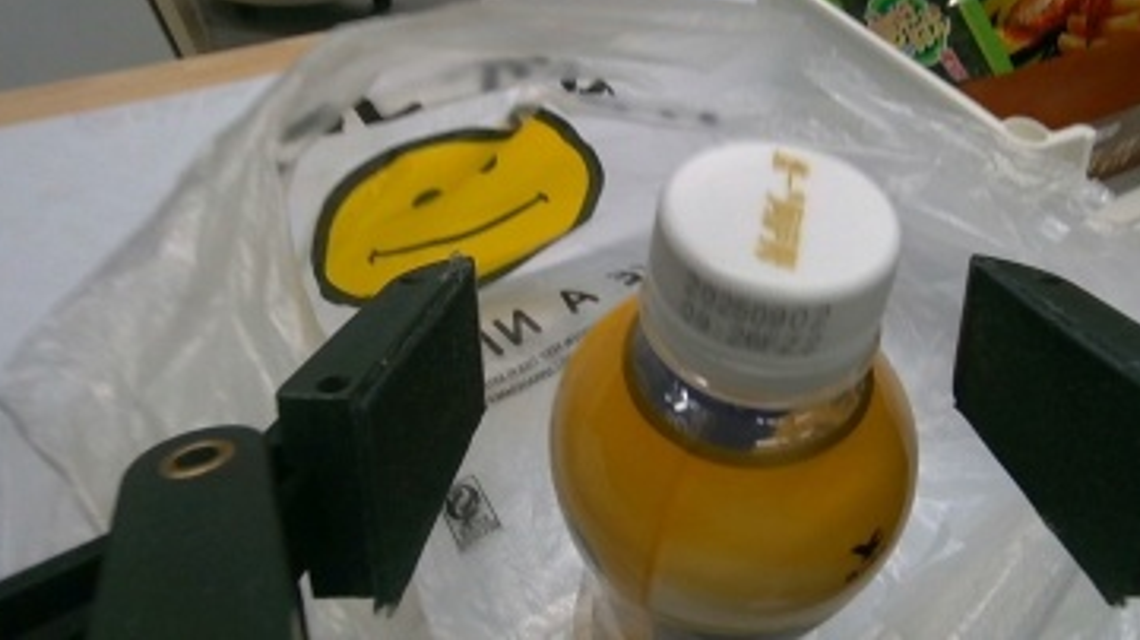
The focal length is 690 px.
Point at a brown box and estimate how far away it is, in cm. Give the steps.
Location: (1135, 87)
Edge pixels: (1085, 50), (1120, 169)
Span in pixels = sqrt((1120 - 1085)^2 + (169 - 50)^2) = 124 px
True span: about 6.4 cm
Distance from the camera = focal length * true span / span in pixels = 690 * 6.4 / 124 = 35.6 cm
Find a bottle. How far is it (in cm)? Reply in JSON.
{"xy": [736, 429], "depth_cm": 8.9}
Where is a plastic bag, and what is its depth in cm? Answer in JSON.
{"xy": [166, 350], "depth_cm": 26.7}
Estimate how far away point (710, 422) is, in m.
0.089
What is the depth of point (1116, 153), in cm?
34.8
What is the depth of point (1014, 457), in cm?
8.8
